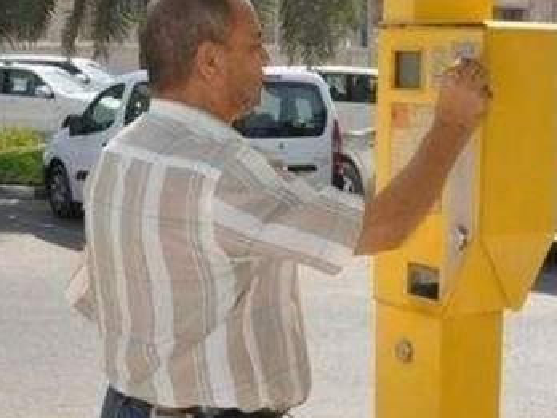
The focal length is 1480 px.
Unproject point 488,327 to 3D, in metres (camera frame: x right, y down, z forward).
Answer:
(0.51, 0.29, 3.59)

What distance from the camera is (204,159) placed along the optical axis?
2661mm

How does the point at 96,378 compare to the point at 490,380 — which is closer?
the point at 490,380

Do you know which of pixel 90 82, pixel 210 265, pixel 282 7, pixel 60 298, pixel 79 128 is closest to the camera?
pixel 210 265

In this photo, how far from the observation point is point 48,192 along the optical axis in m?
16.5

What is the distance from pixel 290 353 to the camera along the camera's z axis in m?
2.78

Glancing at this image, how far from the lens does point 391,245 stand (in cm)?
285

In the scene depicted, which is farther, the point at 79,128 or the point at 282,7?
the point at 282,7

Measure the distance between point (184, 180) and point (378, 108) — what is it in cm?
106

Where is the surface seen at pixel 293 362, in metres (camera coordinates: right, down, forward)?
(0.03, 0.29, 2.78)

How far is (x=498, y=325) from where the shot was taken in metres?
3.60

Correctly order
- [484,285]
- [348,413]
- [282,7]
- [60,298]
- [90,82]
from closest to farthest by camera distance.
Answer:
[484,285] < [348,413] < [60,298] < [282,7] < [90,82]

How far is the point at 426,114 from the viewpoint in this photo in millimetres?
3377

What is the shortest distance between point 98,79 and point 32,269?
21277 millimetres

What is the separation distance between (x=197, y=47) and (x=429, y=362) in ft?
3.95

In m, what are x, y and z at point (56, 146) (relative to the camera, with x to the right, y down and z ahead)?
(-2.41, -0.68, 16.21)

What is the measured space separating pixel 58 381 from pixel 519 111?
5.20 metres

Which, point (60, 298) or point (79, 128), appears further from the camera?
point (79, 128)

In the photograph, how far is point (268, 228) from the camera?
2635 mm

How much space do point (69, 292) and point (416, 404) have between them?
3.19 ft

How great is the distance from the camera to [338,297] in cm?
1095

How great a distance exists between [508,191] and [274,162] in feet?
2.66

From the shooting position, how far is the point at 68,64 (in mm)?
31897
